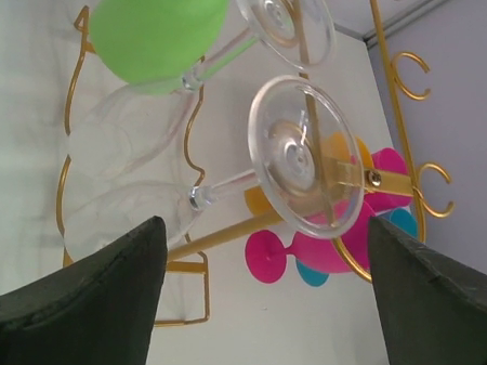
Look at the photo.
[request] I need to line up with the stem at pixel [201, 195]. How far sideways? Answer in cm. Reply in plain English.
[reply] The horizontal offset in the image from the tool tip to the stem at pixel [201, 195] is 3.6 cm left.
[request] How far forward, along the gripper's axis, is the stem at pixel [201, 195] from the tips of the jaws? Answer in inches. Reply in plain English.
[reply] The fingertips would draw level with the stem at pixel [201, 195] after a forward move of 2.3 in.
